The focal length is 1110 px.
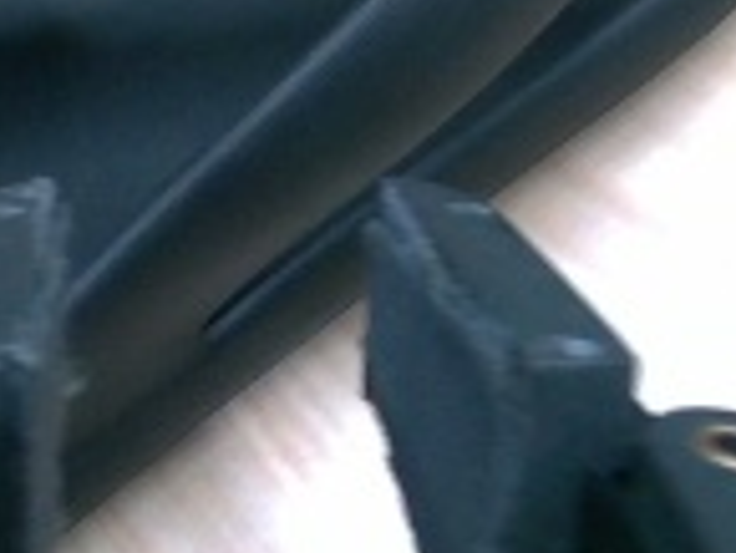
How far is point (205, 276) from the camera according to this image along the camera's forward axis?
0.152 meters

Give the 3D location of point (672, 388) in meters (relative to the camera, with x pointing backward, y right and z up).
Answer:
(-0.182, 0.045, -0.017)

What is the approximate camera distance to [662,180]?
20.0cm

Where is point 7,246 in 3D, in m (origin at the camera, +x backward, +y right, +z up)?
(-0.088, -0.030, 0.002)

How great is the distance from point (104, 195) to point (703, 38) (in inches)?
4.41

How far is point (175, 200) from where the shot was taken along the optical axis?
142 millimetres

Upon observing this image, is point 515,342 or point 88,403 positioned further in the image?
point 88,403

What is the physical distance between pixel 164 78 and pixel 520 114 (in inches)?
2.26

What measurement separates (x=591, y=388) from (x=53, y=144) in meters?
0.129

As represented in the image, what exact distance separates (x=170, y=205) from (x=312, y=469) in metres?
0.057

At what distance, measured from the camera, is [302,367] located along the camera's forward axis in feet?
0.617

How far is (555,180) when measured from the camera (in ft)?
0.661

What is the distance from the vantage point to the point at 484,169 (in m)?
0.185

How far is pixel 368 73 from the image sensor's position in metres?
0.148

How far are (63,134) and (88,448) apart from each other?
5.6 cm

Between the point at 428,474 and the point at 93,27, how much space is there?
0.129 meters

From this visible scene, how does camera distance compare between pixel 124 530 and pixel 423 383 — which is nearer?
pixel 423 383

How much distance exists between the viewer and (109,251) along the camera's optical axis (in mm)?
141

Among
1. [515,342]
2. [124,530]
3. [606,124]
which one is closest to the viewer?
[515,342]

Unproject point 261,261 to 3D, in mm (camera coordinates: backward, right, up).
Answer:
(-158, -16, 2)

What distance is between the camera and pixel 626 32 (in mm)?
190

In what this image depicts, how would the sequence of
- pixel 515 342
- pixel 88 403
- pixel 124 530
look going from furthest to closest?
pixel 124 530, pixel 88 403, pixel 515 342
